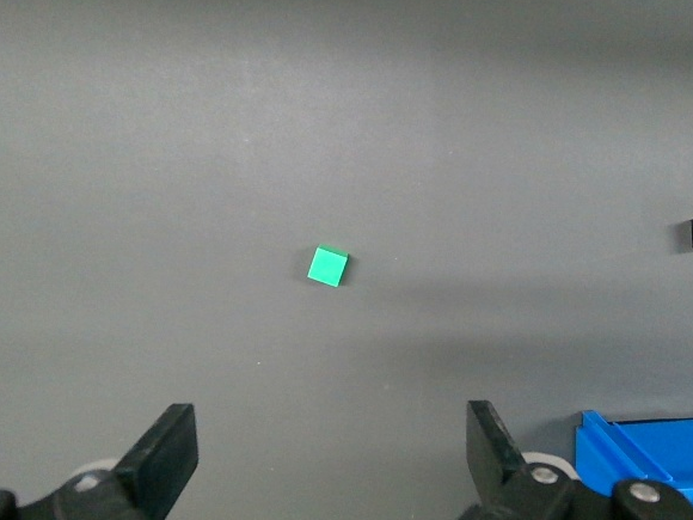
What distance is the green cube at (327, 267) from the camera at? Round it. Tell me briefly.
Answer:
It's 21 inches away.
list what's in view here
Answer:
A small green cube, part of a blue plastic object, two black gripper fingers and a sliver of something dark at the right edge, all over a grey surface.
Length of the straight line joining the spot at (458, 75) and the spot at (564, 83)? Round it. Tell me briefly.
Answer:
Close to 5 inches.
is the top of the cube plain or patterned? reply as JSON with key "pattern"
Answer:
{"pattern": "plain"}
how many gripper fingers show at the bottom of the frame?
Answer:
two
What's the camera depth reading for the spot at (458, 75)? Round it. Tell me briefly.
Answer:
I'd estimate 20 inches.
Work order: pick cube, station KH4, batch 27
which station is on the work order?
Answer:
The station is KH4.
